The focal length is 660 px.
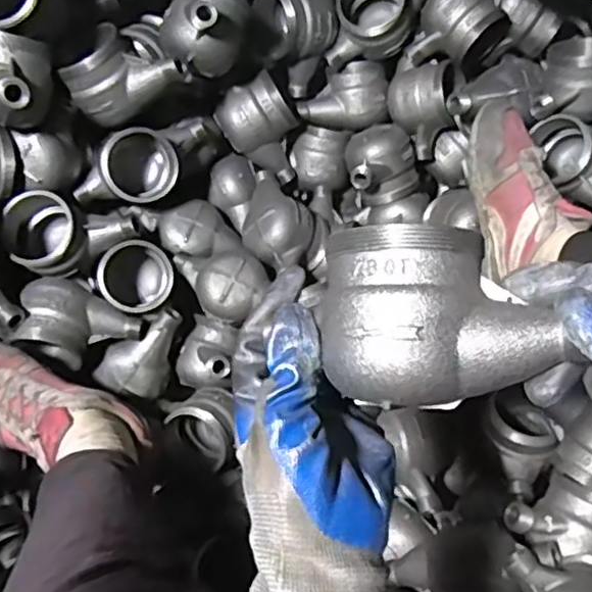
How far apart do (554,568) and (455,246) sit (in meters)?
0.36

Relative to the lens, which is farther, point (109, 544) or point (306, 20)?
point (306, 20)

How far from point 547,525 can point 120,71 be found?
589 mm

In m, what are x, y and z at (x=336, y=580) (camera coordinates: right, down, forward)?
(0.018, 0.125, 0.286)

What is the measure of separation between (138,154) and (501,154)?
0.41m

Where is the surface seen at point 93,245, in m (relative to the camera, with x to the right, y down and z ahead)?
(-0.214, -0.053, 0.714)

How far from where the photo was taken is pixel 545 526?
0.56 meters

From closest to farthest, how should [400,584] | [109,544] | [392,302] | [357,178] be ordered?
[392,302] → [109,544] → [400,584] → [357,178]

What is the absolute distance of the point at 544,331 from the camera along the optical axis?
0.933 ft

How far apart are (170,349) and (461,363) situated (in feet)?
1.76

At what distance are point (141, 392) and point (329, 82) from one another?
1.464 ft

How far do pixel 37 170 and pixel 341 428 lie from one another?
494 millimetres

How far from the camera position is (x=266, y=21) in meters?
0.79

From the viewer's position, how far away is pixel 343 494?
0.30 m

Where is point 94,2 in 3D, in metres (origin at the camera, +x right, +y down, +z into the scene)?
(-0.204, -0.297, 0.687)

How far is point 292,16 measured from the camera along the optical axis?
2.422 feet

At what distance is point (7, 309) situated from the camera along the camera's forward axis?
0.65m

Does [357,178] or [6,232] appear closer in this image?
[6,232]

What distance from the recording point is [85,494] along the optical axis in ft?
1.54

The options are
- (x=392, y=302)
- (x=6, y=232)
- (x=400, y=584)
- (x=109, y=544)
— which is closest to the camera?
(x=392, y=302)

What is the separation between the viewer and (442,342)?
11.26 inches

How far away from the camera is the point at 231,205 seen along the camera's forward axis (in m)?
0.82

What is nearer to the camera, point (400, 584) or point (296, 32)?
point (400, 584)
